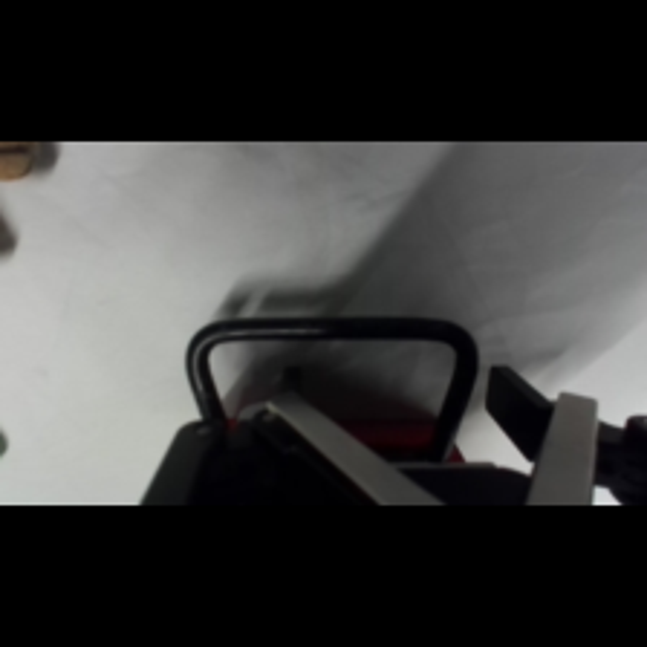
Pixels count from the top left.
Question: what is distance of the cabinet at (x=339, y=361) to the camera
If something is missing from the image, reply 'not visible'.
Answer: not visible

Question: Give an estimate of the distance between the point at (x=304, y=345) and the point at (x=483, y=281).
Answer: 79 mm

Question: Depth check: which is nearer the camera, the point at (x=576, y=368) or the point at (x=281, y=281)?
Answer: the point at (x=281, y=281)

